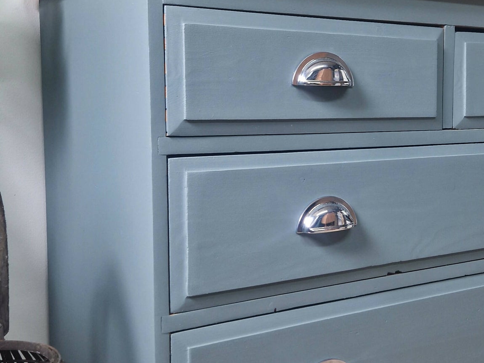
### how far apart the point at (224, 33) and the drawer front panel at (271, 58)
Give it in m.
Close to 0.07 meters.

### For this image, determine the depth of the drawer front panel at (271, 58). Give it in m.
It's 1.11 meters away.

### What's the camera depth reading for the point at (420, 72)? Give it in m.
1.25 meters from the camera.

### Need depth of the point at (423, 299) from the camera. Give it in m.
The depth is 1.28 meters.

